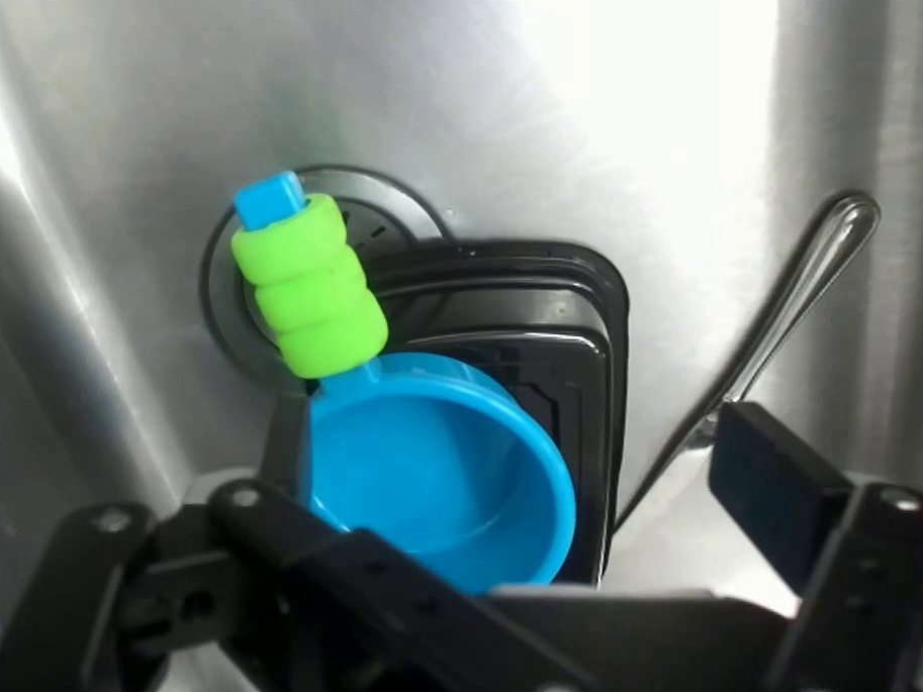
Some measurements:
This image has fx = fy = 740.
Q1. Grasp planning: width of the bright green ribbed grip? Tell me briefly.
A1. Approximately 3.4 centimeters.

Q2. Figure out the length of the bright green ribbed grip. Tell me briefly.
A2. Around 5.2 centimeters, longest side.

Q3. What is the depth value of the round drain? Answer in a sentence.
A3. It's roughly 31.7 centimeters from the lens.

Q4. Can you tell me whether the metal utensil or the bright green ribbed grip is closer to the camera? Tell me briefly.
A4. Should be the bright green ribbed grip.

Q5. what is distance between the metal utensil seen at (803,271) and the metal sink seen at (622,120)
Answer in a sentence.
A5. It's about 10.9 centimeters.

